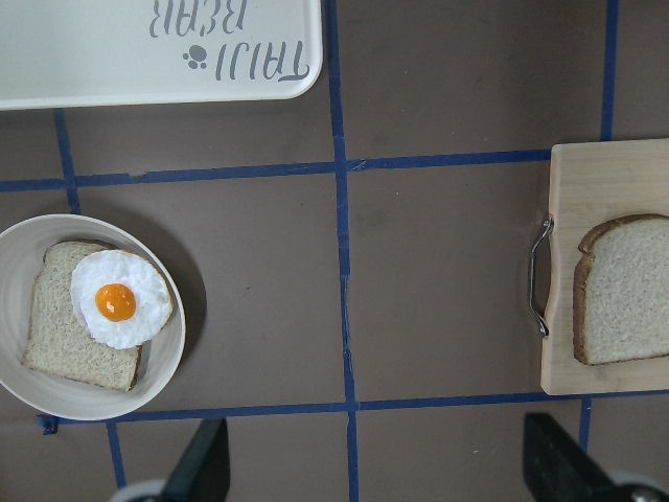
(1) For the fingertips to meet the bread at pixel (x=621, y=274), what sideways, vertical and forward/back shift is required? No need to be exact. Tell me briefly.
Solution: Estimate: 10 in right, 0 in up and 11 in forward.
